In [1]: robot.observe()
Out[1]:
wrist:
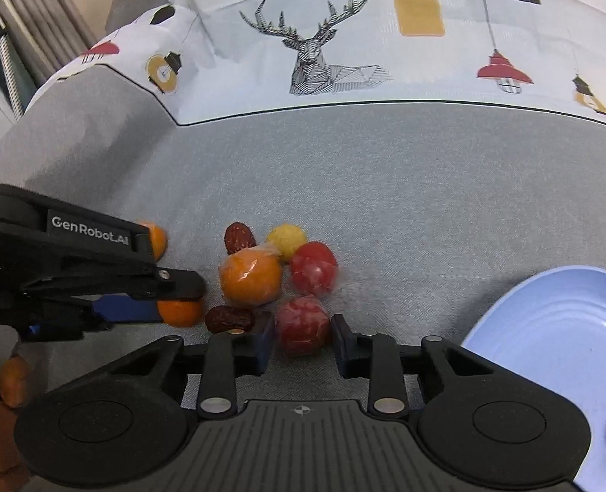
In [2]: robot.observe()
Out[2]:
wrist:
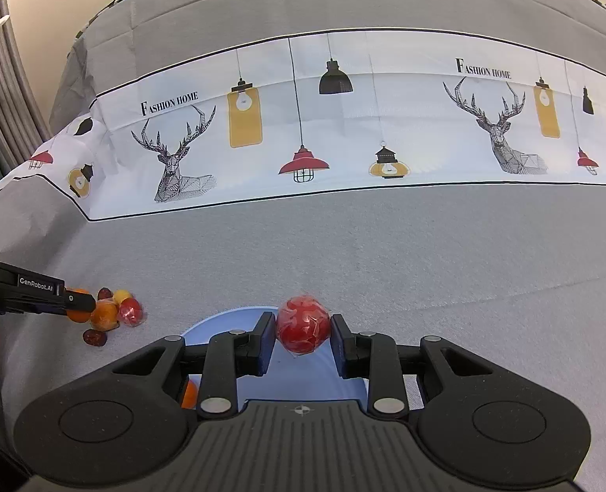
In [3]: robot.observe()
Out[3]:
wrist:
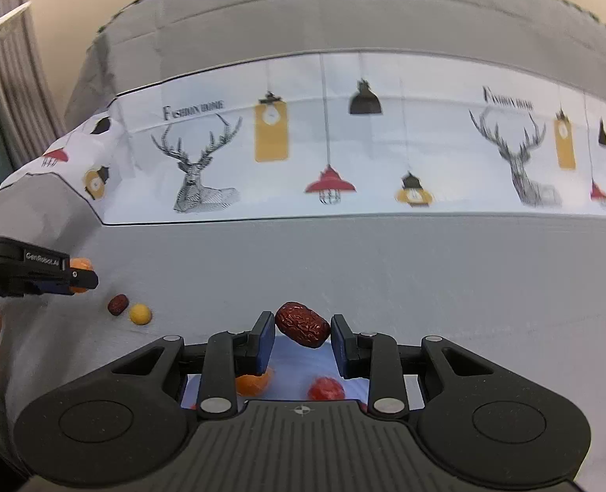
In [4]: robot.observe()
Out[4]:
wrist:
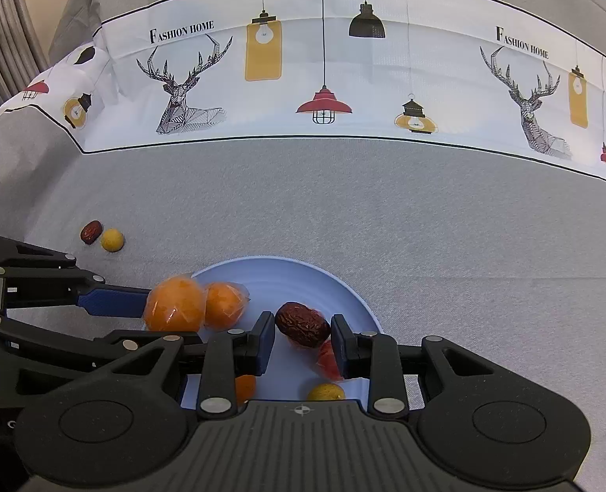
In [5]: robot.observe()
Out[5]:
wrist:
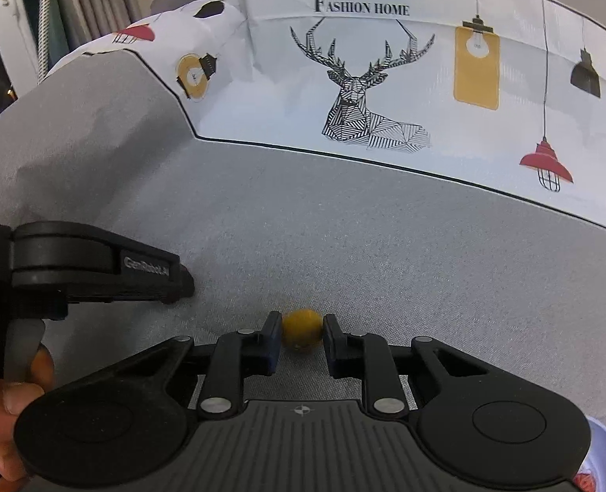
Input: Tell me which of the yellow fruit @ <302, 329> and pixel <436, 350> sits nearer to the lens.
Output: Pixel <436, 350>
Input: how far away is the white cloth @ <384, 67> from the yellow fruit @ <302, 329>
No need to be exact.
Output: About 33 cm
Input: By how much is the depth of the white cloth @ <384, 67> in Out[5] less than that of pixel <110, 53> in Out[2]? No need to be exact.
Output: 11 cm
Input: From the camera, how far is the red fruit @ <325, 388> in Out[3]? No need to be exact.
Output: About 23 cm
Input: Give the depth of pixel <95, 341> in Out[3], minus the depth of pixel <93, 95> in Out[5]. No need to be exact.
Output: 9 cm
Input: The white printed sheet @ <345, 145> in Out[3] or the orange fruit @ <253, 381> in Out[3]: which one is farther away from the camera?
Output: The white printed sheet
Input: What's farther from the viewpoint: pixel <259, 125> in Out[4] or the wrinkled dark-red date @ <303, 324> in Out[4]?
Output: Pixel <259, 125> in Out[4]
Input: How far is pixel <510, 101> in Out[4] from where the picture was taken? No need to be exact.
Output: About 37 cm
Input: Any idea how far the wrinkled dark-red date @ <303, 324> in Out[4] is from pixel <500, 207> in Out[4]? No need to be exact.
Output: About 29 cm
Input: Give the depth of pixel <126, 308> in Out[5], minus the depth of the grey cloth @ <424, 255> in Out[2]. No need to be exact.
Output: -11 cm
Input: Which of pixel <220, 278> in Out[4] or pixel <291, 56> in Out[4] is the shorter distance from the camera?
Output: Pixel <220, 278> in Out[4]
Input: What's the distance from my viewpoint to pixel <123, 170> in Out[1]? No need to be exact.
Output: About 28 cm
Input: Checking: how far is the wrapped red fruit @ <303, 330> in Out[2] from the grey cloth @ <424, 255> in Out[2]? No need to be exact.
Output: About 23 cm
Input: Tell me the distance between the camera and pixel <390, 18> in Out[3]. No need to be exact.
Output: About 39 cm
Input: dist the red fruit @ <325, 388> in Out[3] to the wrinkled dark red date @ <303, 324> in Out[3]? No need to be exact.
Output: About 12 cm
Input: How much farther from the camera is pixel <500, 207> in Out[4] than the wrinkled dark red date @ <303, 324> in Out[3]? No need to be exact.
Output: 15 cm
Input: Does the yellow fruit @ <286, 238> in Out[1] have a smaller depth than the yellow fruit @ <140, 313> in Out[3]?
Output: Yes
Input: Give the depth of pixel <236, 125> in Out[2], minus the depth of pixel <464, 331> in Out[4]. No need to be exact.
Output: 27 cm
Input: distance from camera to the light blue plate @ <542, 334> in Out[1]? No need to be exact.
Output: About 12 cm
